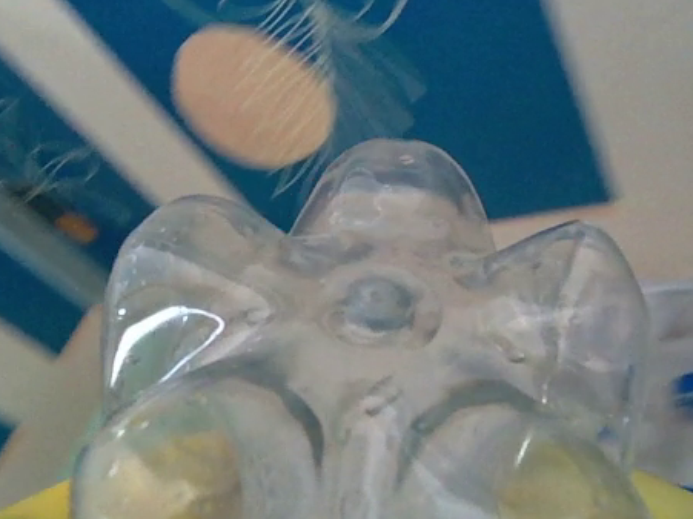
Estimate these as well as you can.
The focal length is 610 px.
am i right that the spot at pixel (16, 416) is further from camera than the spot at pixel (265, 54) Yes
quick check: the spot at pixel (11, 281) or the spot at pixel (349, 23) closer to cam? I'd say the spot at pixel (349, 23).
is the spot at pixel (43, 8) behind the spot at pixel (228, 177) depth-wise No
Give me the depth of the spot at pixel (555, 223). Roughly 625 millimetres.
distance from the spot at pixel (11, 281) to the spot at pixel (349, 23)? Approximately 686 millimetres.
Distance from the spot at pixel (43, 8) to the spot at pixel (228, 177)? About 251 millimetres.
